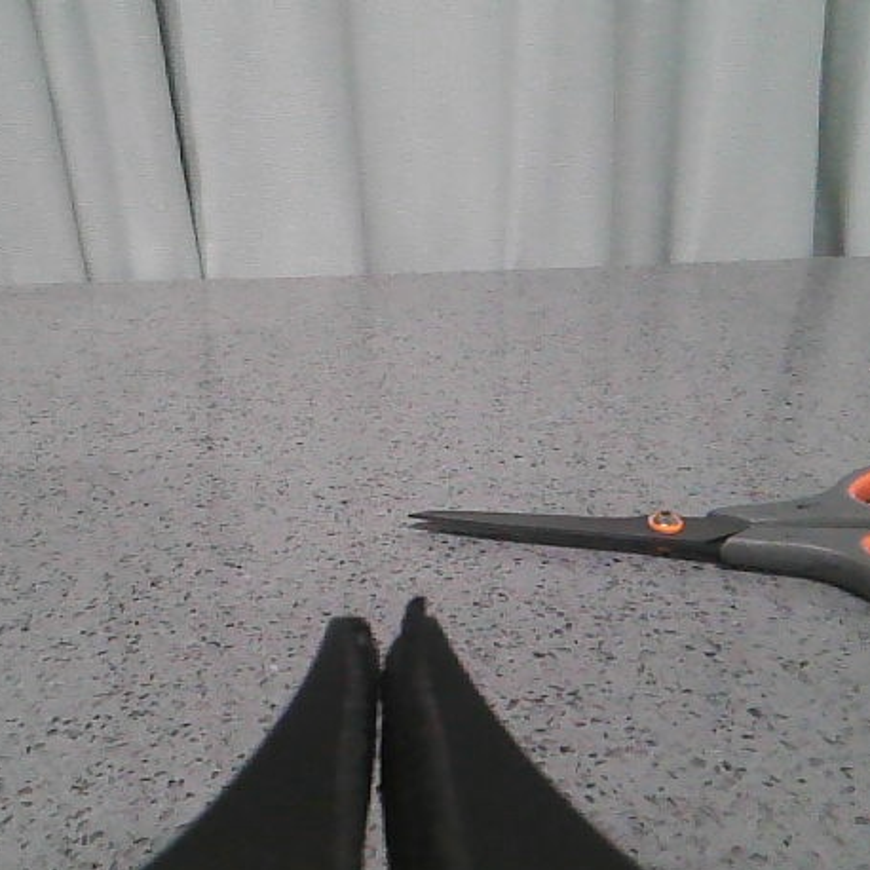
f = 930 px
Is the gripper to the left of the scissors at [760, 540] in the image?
yes
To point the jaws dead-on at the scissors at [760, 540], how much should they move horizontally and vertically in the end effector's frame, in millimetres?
right 116 millimetres and down 62 millimetres
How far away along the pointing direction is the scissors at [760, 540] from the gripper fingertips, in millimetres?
153 millimetres
